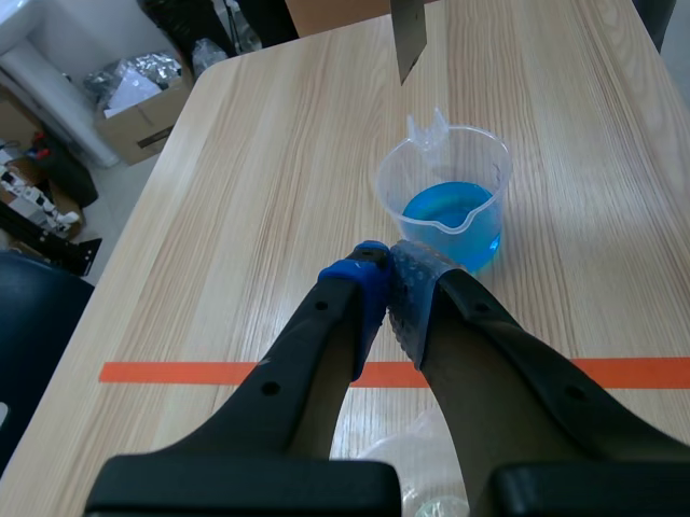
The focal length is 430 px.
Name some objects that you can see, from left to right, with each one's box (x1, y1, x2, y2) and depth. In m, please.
cardboard box: [0, 85, 43, 151]; 1.930 m
dark blue chair: [0, 252, 94, 475]; 0.533 m
cardboard box: [0, 157, 84, 240]; 1.913 m
clear plastic bag: [83, 52, 181, 106]; 2.036 m
cardboard box: [95, 78, 191, 165]; 2.016 m
orange tape strip: [99, 358, 690, 389]; 0.263 m
clear plastic bag: [192, 38, 229, 78]; 2.129 m
clear plastic bag: [359, 407, 469, 517]; 0.272 m
clear plastic cup: [375, 108, 512, 271]; 0.346 m

